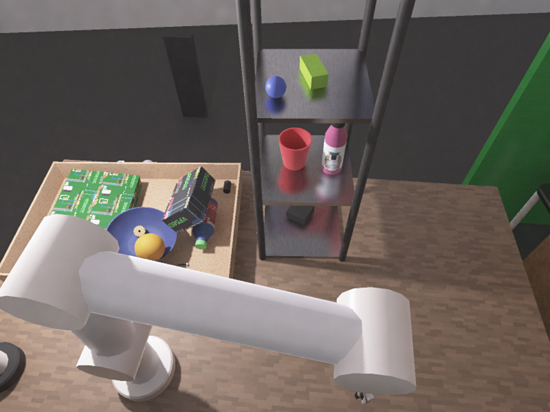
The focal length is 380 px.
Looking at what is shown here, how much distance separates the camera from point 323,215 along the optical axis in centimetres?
114.9

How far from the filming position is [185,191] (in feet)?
3.430

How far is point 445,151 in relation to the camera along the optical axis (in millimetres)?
2339

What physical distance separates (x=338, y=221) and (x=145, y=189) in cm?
62.7

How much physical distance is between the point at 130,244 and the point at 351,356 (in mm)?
763

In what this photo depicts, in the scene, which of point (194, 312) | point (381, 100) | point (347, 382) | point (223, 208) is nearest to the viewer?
point (194, 312)

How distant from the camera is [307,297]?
0.526m

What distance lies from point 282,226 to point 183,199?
0.976ft

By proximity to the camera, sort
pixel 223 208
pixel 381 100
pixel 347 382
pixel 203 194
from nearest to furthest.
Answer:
pixel 347 382 < pixel 381 100 < pixel 203 194 < pixel 223 208

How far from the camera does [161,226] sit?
3.575 ft

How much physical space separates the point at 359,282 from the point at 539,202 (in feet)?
4.535

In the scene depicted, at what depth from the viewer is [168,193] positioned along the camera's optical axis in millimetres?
1220

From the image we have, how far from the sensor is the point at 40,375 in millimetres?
890

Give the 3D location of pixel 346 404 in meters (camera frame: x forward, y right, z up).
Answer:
(0.845, 0.160, -0.443)

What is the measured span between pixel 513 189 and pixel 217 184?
1.446 meters

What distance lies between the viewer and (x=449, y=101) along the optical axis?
2.632m

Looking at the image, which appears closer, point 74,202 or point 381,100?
point 381,100

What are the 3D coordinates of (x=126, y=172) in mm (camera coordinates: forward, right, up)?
(1234, -482, 111)

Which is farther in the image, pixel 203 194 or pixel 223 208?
pixel 223 208

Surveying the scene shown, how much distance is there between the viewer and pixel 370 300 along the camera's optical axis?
518 mm

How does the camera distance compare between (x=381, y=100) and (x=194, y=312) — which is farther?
(x=381, y=100)

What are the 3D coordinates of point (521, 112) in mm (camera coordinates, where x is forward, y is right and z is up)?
(1470, 954, 361)

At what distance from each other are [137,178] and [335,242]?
2.104ft
